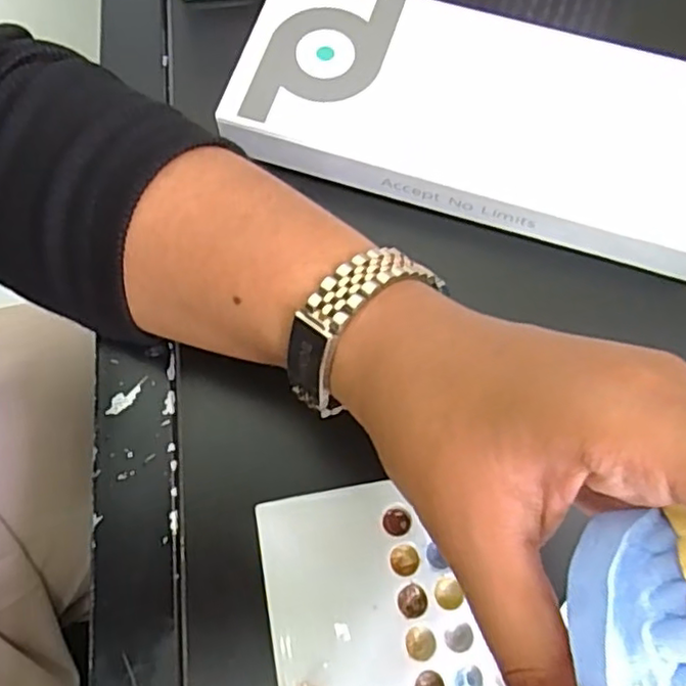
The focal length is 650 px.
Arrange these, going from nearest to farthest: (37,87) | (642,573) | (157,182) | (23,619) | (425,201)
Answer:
(642,573), (157,182), (37,87), (425,201), (23,619)

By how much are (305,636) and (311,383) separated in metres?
0.100

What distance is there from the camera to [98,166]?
0.686 feet

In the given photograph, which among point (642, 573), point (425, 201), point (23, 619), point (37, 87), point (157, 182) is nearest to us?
point (642, 573)

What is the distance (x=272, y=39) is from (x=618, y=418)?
23.4cm

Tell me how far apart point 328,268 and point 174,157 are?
0.069m

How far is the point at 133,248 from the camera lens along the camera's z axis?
8.18 inches

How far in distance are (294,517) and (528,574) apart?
0.119 metres

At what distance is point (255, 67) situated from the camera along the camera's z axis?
28.0cm

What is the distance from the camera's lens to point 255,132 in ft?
0.894

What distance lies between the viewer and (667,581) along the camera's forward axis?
12.6cm

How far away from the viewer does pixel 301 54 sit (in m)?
0.282

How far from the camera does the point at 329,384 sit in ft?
0.629

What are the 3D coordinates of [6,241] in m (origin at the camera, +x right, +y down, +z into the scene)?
(-0.123, -0.037, 0.237)

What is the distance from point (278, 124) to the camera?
27.3 cm

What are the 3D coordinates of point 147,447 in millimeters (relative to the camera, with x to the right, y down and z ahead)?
(-77, 41, 258)

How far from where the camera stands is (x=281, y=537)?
24.2 cm

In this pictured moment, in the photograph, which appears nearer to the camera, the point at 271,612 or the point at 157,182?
the point at 157,182

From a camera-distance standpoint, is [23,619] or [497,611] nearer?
[497,611]

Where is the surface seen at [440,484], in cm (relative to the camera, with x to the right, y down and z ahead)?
(2.2, 3.3, 15.1)

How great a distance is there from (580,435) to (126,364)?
7.63 inches

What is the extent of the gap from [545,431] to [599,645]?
0.041 meters

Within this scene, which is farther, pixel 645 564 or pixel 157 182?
pixel 157 182
